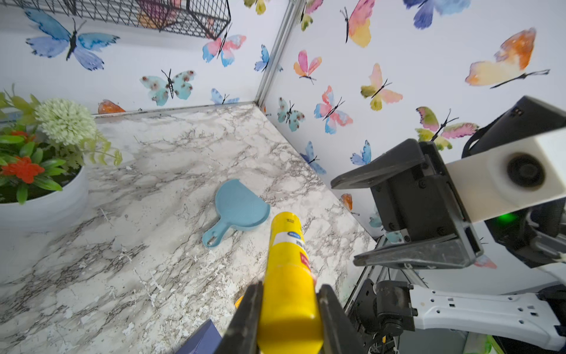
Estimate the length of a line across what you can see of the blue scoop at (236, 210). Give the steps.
Real size ≈ 18.1 cm
Endpoints: (208, 246), (252, 192)
Size in pixels = √((252 − 208)² + (246 − 192)²) = 70 px
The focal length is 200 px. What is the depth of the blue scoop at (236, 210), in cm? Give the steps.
Distance from the camera = focal length × real size ÷ size in pixels = 200 × 18.1 ÷ 70 = 51.7 cm
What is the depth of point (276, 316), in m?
0.073
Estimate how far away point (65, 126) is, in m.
0.282
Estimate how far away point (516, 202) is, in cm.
13.0
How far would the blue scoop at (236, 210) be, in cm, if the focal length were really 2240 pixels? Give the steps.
Distance from the camera = focal length × real size ÷ size in pixels = 2240 × 18.1 ÷ 70 = 579.2 cm
